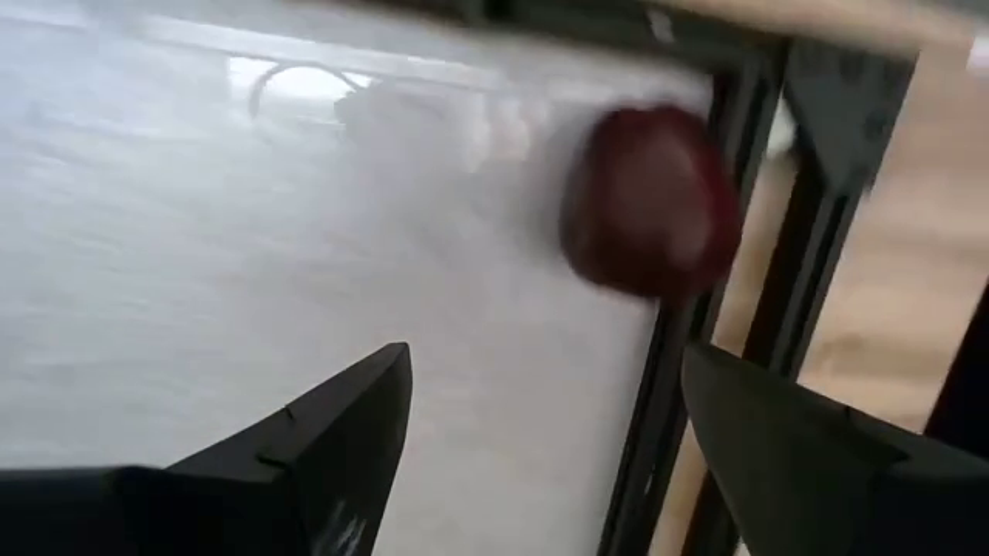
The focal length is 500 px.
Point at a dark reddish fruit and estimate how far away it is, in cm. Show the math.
Position in the image: (651, 224)
Edges: (629, 292), (685, 113)
Apparent size = √((685 - 629)² + (292 - 113)²) = 188 px
Real size ≈ 6.9 cm
Distance from the camera = focal length × real size / apparent size = 500 × 6.9 / 188 = 18.4 cm
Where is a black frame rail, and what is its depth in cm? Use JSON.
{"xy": [842, 84], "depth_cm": 21.3}
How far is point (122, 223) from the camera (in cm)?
20.0
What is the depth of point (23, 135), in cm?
18.5
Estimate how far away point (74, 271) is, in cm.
20.2
